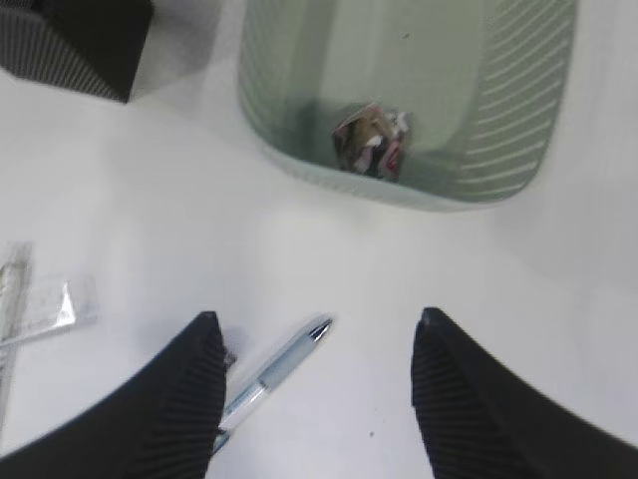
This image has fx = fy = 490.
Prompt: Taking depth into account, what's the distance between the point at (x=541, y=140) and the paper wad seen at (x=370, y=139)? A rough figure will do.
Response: The point at (x=541, y=140) and the paper wad seen at (x=370, y=139) sit about 10 cm from each other.

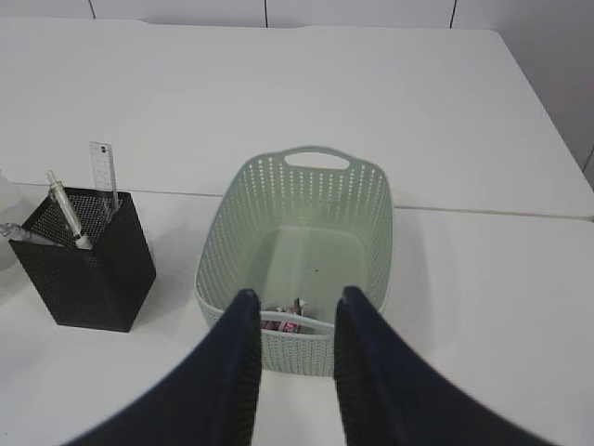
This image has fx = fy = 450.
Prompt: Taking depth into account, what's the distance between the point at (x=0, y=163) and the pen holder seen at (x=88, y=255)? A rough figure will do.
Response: The point at (x=0, y=163) and the pen holder seen at (x=88, y=255) sit about 38 cm from each other.

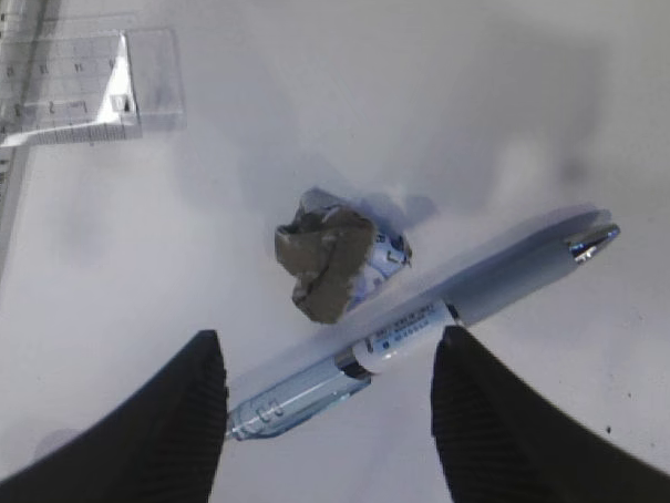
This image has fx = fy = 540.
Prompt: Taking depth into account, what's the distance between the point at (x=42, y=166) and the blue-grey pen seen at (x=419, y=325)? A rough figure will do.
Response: The point at (x=42, y=166) and the blue-grey pen seen at (x=419, y=325) sit about 13 cm from each other.

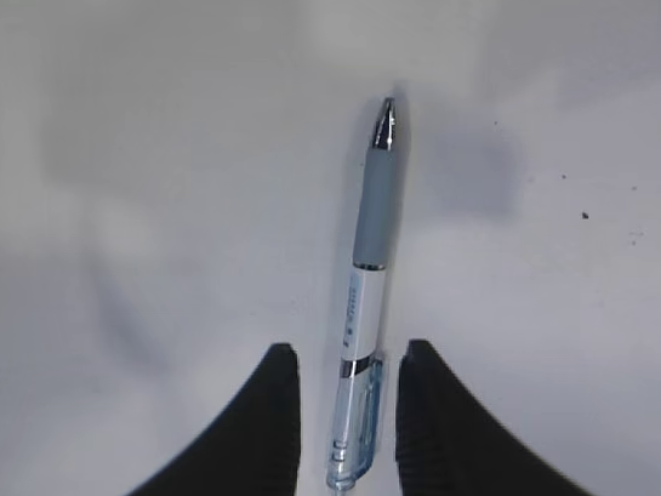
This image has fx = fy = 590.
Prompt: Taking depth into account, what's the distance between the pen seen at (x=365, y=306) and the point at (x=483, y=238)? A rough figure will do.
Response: The pen seen at (x=365, y=306) and the point at (x=483, y=238) sit about 5 cm from each other.

